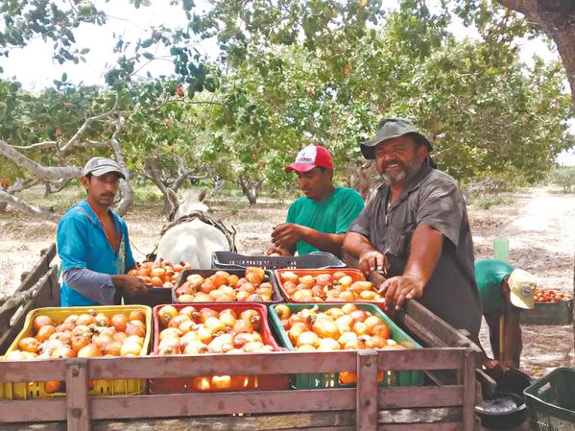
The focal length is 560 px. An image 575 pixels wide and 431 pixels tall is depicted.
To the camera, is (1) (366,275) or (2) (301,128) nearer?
(1) (366,275)

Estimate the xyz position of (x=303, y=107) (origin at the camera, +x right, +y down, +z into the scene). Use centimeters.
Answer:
(39, -261, 1355)

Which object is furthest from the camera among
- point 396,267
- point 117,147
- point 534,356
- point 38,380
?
point 117,147

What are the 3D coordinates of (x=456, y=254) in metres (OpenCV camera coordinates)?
(0.88, 0.20, 2.91)

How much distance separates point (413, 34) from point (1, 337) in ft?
19.7

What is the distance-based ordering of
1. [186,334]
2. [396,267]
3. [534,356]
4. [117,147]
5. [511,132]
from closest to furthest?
[186,334]
[396,267]
[534,356]
[117,147]
[511,132]

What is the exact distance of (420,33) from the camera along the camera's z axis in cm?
690

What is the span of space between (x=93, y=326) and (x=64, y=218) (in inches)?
44.6

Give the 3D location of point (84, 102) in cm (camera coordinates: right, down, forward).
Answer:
(-263, -147, 718)

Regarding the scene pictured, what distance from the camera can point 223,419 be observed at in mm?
1829

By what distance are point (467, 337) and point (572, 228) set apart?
26851 millimetres

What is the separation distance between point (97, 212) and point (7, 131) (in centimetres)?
393

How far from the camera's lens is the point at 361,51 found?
548 inches

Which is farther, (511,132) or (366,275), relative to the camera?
(511,132)

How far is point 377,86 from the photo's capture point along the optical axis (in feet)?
48.3

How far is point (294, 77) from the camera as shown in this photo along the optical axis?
15.1m

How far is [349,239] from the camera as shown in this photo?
3592mm

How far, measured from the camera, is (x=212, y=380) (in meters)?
1.91

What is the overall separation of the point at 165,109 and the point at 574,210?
4115 cm

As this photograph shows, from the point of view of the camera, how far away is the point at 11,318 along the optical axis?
2637mm

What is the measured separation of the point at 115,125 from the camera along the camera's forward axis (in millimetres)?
8329

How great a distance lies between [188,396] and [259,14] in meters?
6.41
